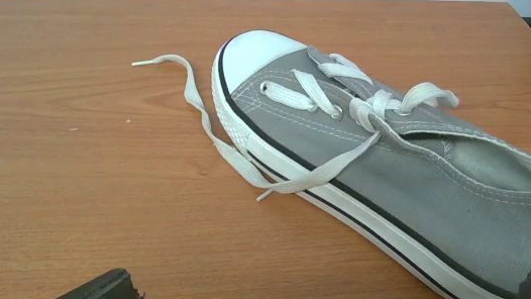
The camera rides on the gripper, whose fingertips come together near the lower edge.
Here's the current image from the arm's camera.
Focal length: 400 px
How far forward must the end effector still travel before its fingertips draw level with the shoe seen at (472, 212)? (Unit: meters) About 0.078 meters along the axis.
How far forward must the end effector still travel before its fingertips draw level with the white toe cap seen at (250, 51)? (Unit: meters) About 0.192 meters along the axis.
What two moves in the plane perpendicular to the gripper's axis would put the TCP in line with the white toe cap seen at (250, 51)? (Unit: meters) 0.051 meters left and 0.020 meters up to line up with the white toe cap seen at (250, 51).
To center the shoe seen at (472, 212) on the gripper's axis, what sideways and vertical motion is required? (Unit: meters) The sideways and vertical offset from the gripper's axis to the shoe seen at (472, 212) is 0.066 meters right and 0.029 meters down.
